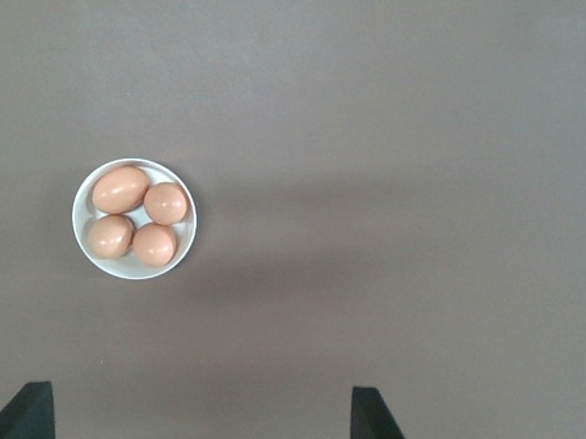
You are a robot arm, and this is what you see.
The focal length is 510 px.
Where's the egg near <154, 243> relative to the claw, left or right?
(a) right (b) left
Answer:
b
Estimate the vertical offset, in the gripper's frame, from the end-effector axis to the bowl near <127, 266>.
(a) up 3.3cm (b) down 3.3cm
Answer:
b
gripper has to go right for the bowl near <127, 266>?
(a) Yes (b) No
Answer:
b
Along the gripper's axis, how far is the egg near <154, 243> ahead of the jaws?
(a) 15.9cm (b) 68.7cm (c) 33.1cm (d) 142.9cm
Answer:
c
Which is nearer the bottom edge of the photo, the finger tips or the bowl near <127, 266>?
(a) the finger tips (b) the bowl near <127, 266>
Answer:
a
